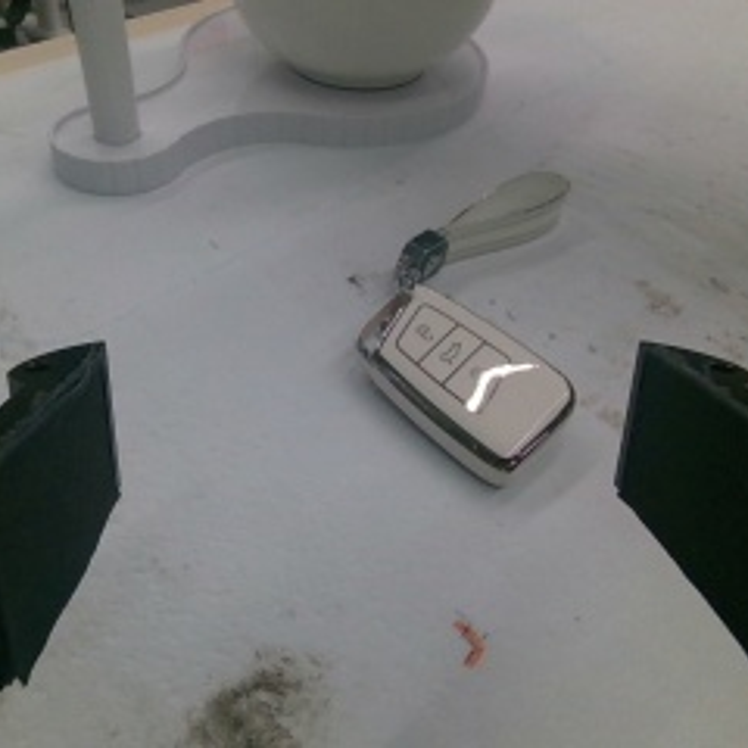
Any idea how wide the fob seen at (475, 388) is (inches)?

1.5in

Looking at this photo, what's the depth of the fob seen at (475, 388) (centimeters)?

19.9cm

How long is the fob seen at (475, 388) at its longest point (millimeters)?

63mm

